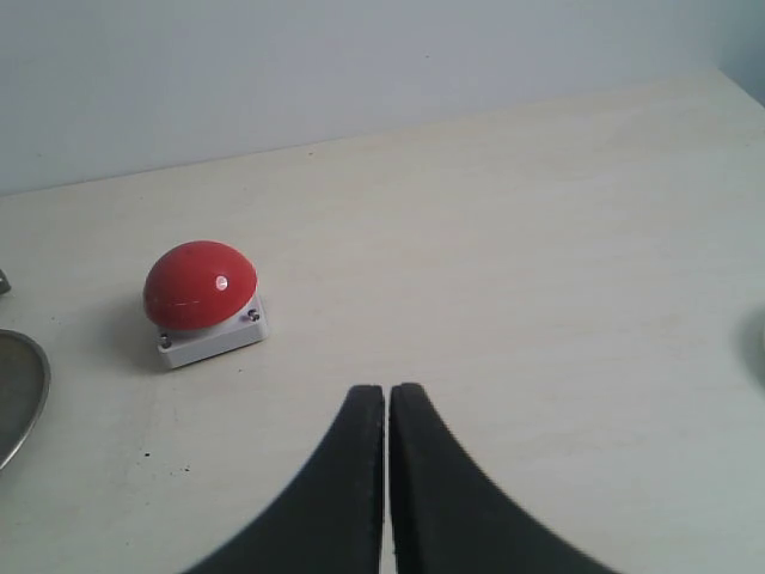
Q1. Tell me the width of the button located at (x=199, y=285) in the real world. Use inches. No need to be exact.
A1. Around 3 in, I'd say.

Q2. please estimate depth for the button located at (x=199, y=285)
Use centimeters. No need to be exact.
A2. 44 cm.

